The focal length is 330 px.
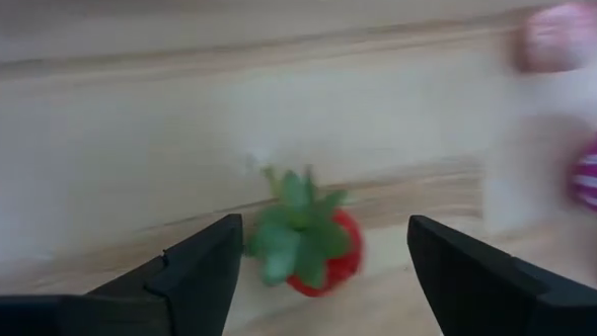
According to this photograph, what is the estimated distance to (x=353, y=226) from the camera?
130 millimetres

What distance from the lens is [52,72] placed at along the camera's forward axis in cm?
9.9

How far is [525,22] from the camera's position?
0.15 metres

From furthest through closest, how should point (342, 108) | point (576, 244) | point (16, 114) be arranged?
point (576, 244), point (342, 108), point (16, 114)

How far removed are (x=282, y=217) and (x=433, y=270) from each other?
0.175 feet

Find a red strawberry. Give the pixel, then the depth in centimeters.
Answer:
(309, 246), 11.7 centimeters

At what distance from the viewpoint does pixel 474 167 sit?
0.15 m

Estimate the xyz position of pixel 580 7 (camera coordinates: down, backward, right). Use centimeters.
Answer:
(-6.5, -13.3, 11.5)

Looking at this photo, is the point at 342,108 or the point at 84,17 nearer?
the point at 84,17

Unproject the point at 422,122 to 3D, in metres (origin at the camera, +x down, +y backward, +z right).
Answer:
(-0.019, -0.140, 0.053)

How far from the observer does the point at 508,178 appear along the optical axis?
0.520 feet

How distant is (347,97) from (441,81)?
0.04 metres

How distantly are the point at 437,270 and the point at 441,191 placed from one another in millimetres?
67

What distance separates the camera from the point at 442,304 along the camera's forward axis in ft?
0.28

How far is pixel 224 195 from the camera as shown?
0.392 ft

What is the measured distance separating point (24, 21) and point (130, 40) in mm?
28

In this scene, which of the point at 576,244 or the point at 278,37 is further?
the point at 576,244

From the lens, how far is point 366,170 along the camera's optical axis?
0.14 metres
